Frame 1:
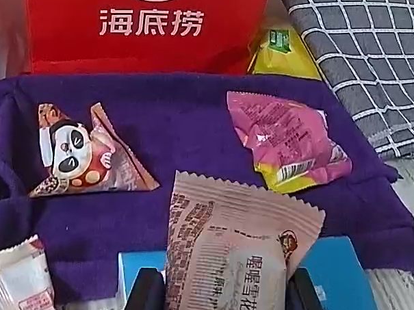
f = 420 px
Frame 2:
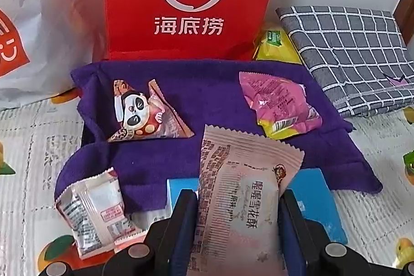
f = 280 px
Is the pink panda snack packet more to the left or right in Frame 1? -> Right.
